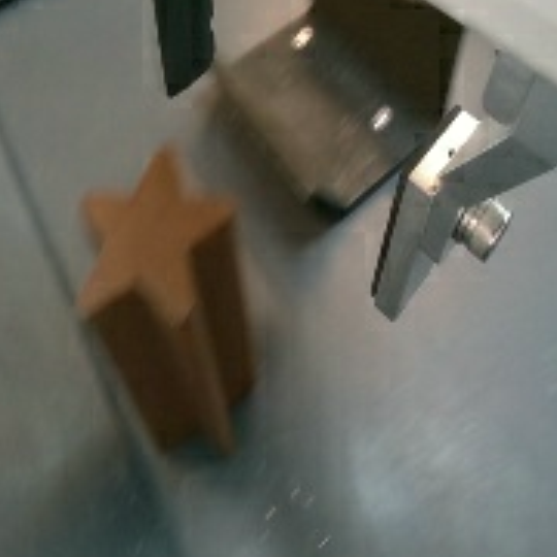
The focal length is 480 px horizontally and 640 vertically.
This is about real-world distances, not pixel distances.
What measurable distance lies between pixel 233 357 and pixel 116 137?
0.538 feet

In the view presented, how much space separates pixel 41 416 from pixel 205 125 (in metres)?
0.171

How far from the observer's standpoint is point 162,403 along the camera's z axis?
0.644ft

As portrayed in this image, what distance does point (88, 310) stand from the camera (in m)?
0.143

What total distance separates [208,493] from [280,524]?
3.3 cm

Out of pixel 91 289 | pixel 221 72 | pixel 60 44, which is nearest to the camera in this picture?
pixel 91 289

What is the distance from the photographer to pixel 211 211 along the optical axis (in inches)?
6.11

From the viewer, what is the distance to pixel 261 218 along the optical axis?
0.278 meters

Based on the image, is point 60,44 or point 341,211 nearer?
point 341,211

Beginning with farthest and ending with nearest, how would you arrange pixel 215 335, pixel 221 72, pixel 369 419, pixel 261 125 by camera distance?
pixel 221 72 > pixel 261 125 > pixel 369 419 > pixel 215 335

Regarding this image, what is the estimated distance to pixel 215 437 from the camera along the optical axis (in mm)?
220

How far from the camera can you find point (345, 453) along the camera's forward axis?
22.3 centimetres

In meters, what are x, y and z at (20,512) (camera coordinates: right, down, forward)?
(-0.092, 0.063, 0.169)

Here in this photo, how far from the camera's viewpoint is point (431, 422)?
0.227 meters

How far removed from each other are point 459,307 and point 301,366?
84 millimetres

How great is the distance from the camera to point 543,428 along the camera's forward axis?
22.4 centimetres

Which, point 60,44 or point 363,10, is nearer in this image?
point 363,10

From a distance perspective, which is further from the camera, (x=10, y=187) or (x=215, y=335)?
(x=10, y=187)

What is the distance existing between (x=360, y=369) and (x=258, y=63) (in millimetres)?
173

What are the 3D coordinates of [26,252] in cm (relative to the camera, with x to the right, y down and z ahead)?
(-13.6, -1.1, 25.2)

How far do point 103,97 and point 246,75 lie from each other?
100mm

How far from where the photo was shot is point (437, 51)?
0.264 metres

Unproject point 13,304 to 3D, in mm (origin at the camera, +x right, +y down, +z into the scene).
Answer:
(-127, 9, 225)
